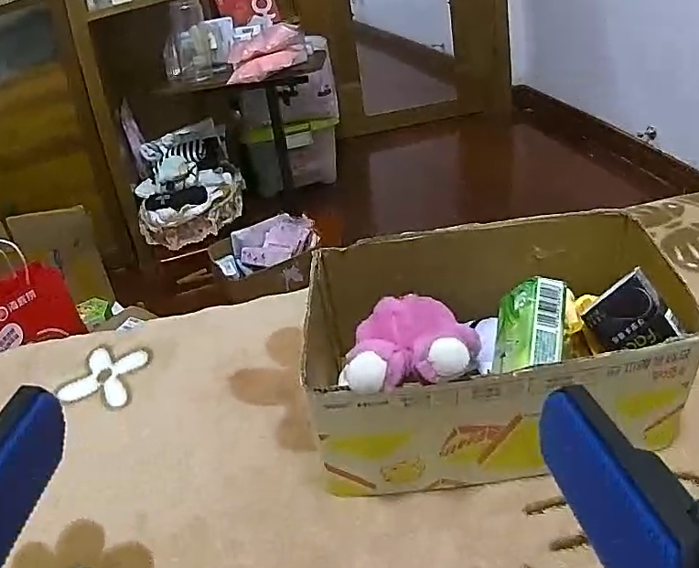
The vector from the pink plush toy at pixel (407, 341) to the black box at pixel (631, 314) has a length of 0.14m.
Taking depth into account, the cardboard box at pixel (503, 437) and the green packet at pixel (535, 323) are 0.07m apart.
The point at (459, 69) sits 2.13m from the camera.
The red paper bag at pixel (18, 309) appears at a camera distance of 0.92m.
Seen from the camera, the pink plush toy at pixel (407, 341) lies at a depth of 0.29m.
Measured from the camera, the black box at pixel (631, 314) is 0.31m away.
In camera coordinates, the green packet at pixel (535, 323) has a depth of 0.32m.
